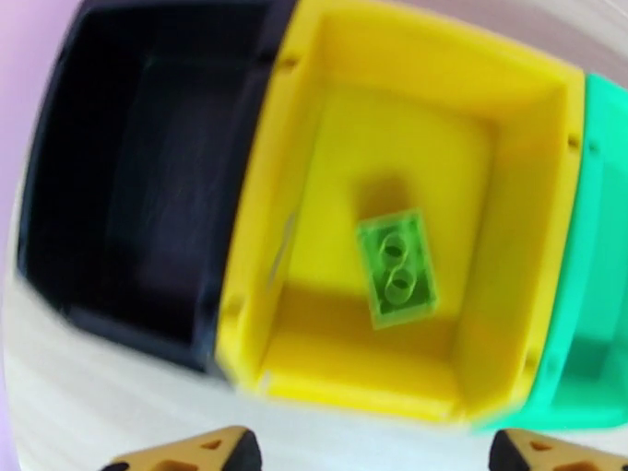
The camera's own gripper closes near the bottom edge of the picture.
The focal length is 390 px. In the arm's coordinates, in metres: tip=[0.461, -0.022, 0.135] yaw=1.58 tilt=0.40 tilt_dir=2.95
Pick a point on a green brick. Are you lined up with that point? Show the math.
Green brick: pixel (396, 257)
Where the gripper would land: (354, 328)
Error right in the image ≈ 0.018 m
Error up in the image ≈ 0.041 m
Image right, in the arm's axes = (cos(yaw), sin(yaw)) = (cos(1.58), sin(1.58)) = (-0.009, 1.000)
Image up, in the arm's axes = (-sin(yaw), cos(yaw)) = (-1.000, -0.009)
Move = error right × image right + error up × image up = 0.018 × (-0.009, 1.000) + 0.041 × (-1.000, -0.009) = (-0.041, 0.018) m
New position = tip + move = (0.461, -0.022) + (-0.041, 0.018) = (0.420, -0.004) m
Distance to move = √((-0.041)² + 0.018²) = 0.045 m
Lined up (within 0.02 m)? 0.045 ≥ 0.02, so no
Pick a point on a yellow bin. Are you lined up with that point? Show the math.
Yellow bin: pixel (397, 109)
Where the gripper would land: (354, 328)
Error right in the image ≈ 0.023 m
Error up in the image ≈ 0.120 m
Image right, in the arm's axes = (cos(yaw), sin(yaw)) = (cos(1.58), sin(1.58)) = (-0.009, 1.000)
Image up, in the arm's axes = (-sin(yaw), cos(yaw)) = (-1.000, -0.009)
Move = error right × image right + error up × image up = 0.023 × (-0.009, 1.000) + 0.120 × (-1.000, -0.009) = (-0.120, 0.022) m
New position = tip + move = (0.461, -0.022) + (-0.120, 0.022) = (0.341, 0.000) m
Distance to move = √((-0.120)² + 0.022²) = 0.122 m
Lined up (within 0.02 m)? 0.122 ≥ 0.02, so no
